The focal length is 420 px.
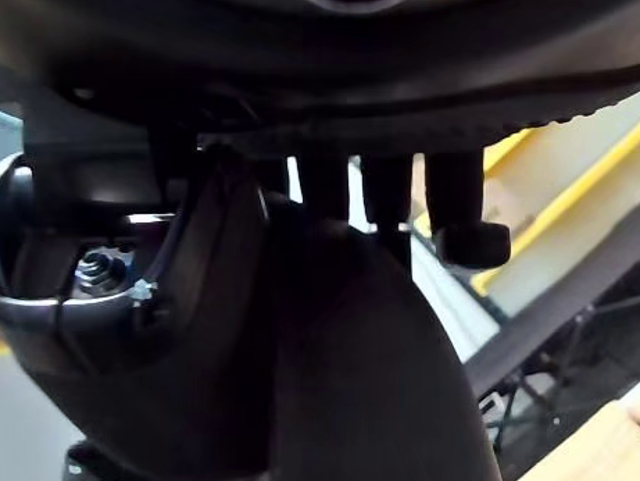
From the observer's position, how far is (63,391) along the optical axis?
64mm

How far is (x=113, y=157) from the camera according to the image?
61 millimetres

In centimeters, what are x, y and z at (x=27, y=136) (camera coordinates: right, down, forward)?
(-4.3, -1.5, 6.0)

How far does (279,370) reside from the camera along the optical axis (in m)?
0.070

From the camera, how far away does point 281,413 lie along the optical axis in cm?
6.6

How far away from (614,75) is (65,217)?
85mm

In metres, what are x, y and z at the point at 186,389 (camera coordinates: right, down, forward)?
(-0.021, 0.024, 0.067)

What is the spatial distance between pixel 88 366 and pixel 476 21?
7.1 centimetres

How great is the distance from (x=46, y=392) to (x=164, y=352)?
0.022 metres

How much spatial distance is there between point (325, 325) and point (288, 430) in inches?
0.69

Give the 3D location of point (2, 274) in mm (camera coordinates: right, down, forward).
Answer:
(-47, 5, 62)

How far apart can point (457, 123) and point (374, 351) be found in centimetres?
4.0

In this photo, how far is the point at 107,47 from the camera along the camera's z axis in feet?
0.172

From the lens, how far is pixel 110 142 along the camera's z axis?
0.061m

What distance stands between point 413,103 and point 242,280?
0.040 meters

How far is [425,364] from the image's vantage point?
7.3cm

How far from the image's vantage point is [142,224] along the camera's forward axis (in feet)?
0.215

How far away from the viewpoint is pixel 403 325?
0.075 m
